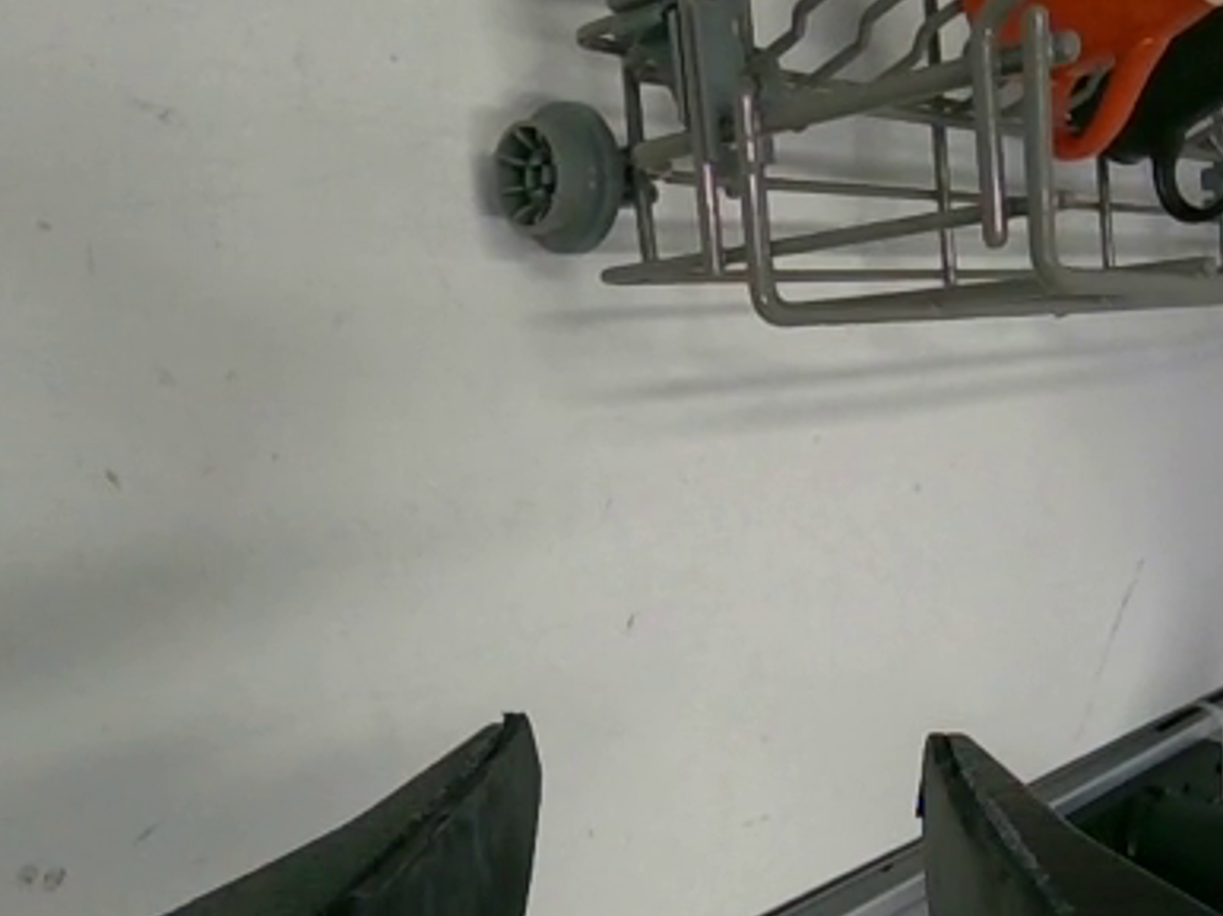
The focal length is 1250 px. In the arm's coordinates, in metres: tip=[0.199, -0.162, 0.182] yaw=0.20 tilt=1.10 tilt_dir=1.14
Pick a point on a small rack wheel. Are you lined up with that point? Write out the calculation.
Small rack wheel: pixel (559, 160)
Going straight down, the gripper lands at: (139, 637)
Error right in the image ≈ 0.083 m
Error up in the image ≈ 0.111 m
Image right, in the arm's axes = (cos(yaw), sin(yaw)) = (cos(0.20), sin(0.20)) = (0.980, 0.199)
Image up, in the arm's axes = (-sin(yaw), cos(yaw)) = (-0.199, 0.980)
Move = error right × image right + error up × image up = 0.083 × (0.980, 0.199) + 0.111 × (-0.199, 0.980) = (0.059, 0.125) m
Goal = tip + move = (0.199, -0.162) + (0.059, 0.125) = (0.258, -0.037) m
Length of the move = √(0.059² + 0.125²) = 0.138 m
Lined up (within 0.02 m)? 0.138 ≥ 0.02, so no
